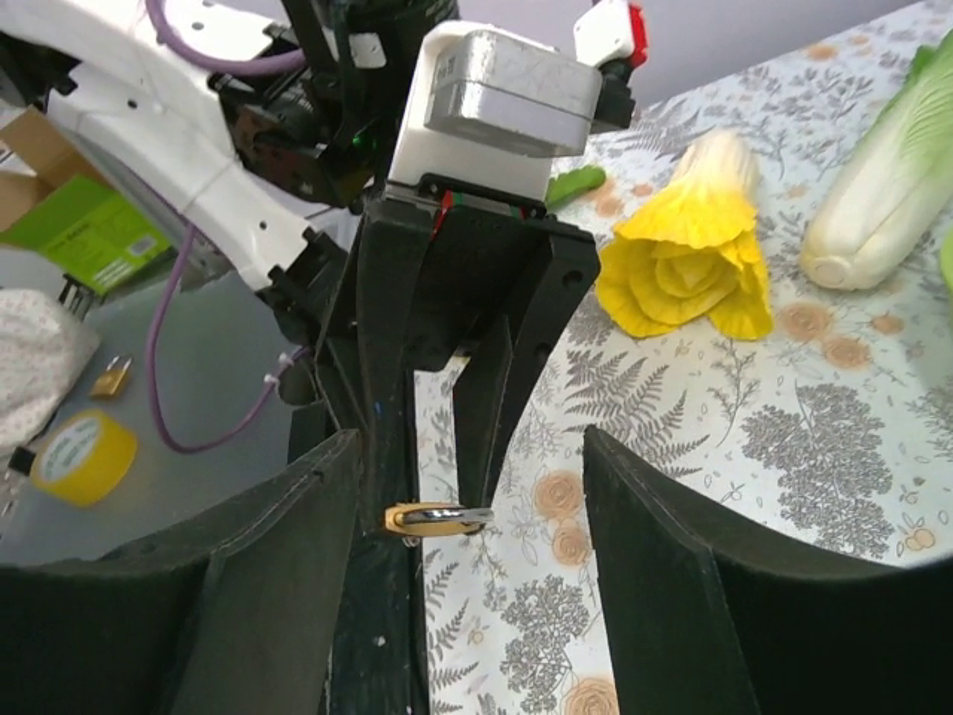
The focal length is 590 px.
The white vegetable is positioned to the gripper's right.
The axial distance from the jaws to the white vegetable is 29 cm.
